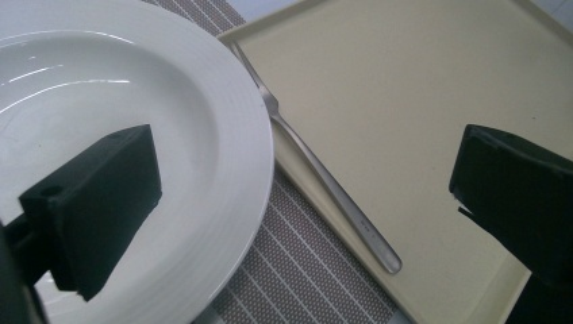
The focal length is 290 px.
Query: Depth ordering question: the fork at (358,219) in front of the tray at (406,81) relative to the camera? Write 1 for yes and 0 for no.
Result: 1
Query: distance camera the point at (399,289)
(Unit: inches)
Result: 7.1 inches.
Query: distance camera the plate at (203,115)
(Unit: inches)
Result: 7.0 inches.
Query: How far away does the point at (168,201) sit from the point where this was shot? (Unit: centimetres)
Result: 16.7 centimetres.
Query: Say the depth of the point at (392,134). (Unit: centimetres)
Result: 22.7 centimetres.
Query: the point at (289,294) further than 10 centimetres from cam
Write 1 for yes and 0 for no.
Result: 1
